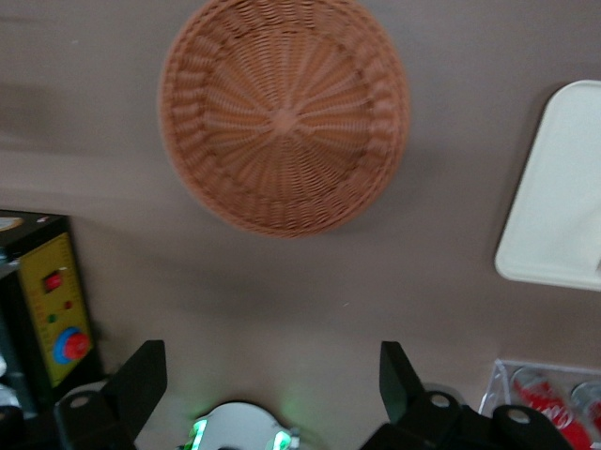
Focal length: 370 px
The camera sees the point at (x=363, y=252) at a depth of 0.538 m.
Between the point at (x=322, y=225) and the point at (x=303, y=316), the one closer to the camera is the point at (x=322, y=225).
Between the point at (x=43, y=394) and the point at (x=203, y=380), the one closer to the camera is the point at (x=43, y=394).
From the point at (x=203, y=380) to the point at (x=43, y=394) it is 0.246 m.
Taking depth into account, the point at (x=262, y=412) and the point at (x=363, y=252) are 0.375 m apart.
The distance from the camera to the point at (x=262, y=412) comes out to 0.674 m.
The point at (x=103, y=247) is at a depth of 0.587 m.
